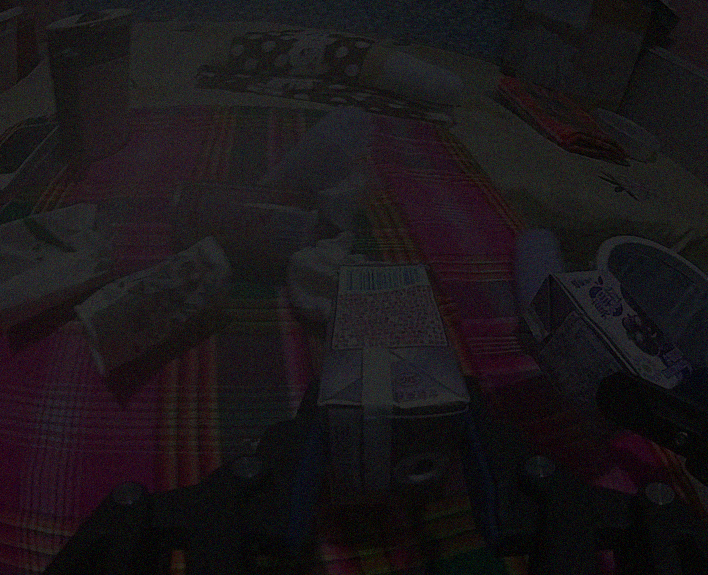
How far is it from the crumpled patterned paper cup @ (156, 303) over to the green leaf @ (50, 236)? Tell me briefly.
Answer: Close to 3.7 inches.
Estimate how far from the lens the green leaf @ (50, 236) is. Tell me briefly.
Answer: Depth: 7.4 inches.
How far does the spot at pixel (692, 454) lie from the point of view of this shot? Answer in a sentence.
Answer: Its depth is about 3.5 inches.
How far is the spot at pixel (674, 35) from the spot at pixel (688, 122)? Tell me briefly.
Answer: Close to 14.8 inches.
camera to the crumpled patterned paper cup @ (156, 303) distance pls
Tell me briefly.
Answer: Somewhere near 6.7 inches.
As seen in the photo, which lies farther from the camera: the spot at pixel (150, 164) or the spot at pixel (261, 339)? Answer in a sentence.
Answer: I think the spot at pixel (150, 164).
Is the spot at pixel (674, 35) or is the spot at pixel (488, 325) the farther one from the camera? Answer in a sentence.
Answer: That's the spot at pixel (674, 35).
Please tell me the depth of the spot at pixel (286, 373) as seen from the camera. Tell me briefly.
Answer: Close to 8.1 inches.
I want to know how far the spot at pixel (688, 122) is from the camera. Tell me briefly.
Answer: 35.8 inches or so.
